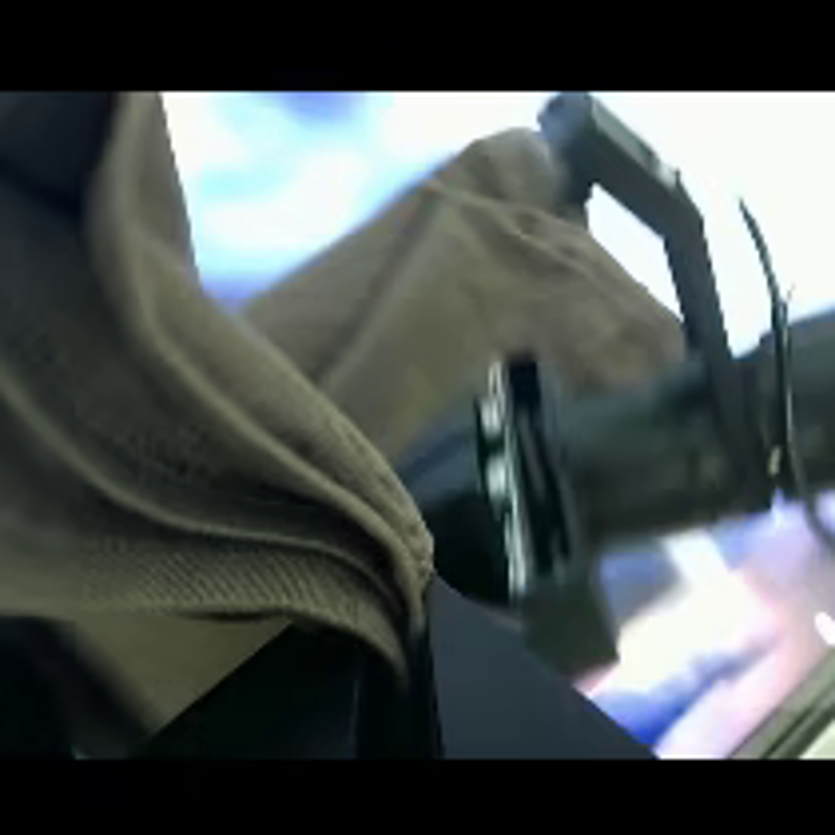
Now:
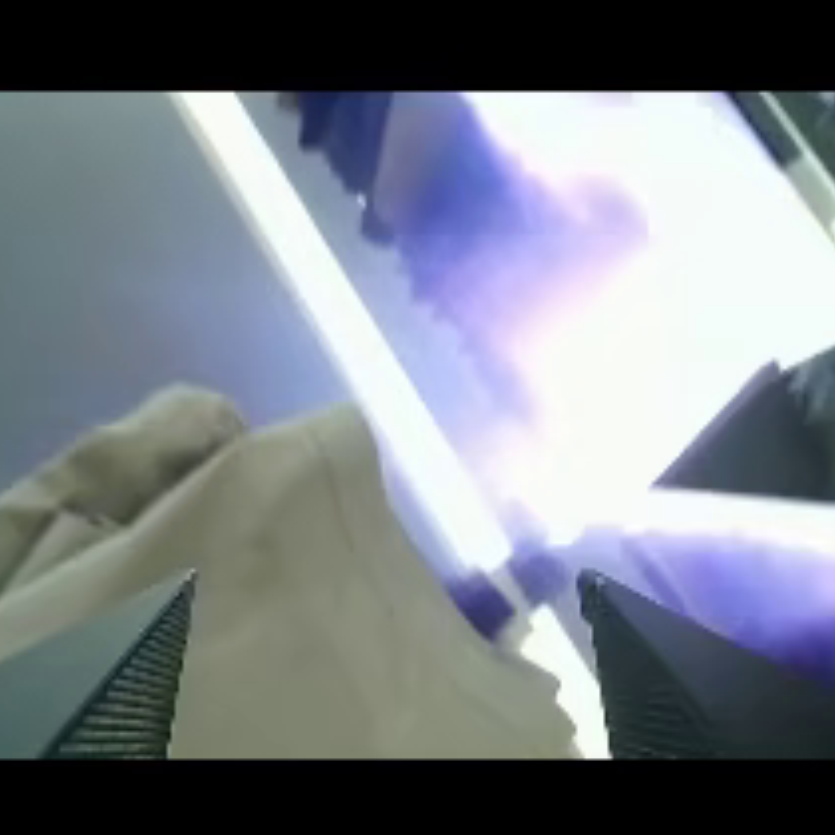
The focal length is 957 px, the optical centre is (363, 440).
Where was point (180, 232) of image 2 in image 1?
out of view
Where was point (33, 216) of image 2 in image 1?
out of view
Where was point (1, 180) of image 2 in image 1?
out of view
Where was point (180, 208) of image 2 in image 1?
out of view
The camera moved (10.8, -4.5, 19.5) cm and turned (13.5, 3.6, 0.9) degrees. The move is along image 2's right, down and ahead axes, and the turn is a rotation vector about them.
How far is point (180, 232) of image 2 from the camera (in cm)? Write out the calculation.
Match in image 1: out of view, so can't triangulate
Depth ≈ 42.5 cm
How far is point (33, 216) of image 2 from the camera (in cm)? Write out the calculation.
Match in image 1: out of view, so can't triangulate
Depth ≈ 39.5 cm
